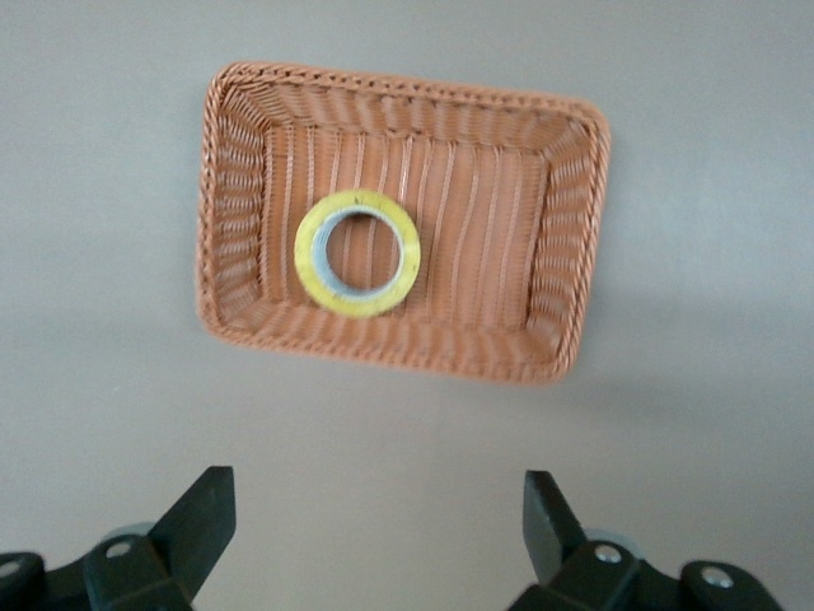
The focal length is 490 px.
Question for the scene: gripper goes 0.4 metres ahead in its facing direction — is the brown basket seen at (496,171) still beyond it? Nope.
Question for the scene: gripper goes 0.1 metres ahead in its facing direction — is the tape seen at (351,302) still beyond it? Yep.
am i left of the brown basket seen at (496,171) Yep.
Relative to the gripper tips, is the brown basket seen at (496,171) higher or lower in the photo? Higher.
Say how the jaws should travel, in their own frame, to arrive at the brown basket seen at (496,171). 0.091 metres right / 0.167 metres up / 0.318 metres forward.
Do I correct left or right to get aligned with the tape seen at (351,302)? Left.
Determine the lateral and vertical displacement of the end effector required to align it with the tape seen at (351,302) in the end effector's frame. 0.044 metres left / 0.045 metres up.
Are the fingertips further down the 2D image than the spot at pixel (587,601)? Nope.
